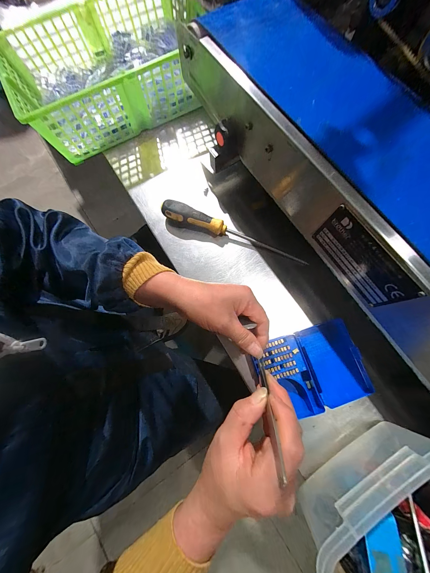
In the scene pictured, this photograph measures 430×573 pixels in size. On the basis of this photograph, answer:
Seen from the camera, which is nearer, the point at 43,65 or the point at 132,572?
the point at 132,572

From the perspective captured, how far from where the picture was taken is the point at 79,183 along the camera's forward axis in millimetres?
1301

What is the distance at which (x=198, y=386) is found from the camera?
47.8 centimetres

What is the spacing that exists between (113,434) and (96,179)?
1.42 meters

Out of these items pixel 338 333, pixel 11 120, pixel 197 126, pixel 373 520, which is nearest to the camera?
pixel 373 520

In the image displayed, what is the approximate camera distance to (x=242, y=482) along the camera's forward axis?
158mm

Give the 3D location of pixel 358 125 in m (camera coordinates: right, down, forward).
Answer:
(0.151, -0.170, 0.217)

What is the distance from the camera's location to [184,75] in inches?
13.03

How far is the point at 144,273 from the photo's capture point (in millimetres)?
238

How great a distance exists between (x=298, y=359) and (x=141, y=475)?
0.35 meters

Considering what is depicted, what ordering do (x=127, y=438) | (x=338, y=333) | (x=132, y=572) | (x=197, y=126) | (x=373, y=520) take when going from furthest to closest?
(x=197, y=126)
(x=127, y=438)
(x=338, y=333)
(x=132, y=572)
(x=373, y=520)

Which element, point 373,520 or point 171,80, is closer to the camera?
point 373,520

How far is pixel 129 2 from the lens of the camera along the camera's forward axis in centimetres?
40.7

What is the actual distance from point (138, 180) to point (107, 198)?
45.64 inches

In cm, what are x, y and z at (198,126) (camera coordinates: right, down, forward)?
(-3.5, -33.1, 42.7)

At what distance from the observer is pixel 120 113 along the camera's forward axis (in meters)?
0.37

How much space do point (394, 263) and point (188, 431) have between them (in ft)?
1.46

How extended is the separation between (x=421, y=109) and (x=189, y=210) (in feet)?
0.96

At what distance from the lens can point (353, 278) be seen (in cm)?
24.2

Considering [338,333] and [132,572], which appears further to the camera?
[338,333]

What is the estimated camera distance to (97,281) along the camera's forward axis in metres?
0.23

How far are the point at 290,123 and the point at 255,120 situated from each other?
0.05m

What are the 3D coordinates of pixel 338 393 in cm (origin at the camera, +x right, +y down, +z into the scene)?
(16.5, 14.4, 27.5)
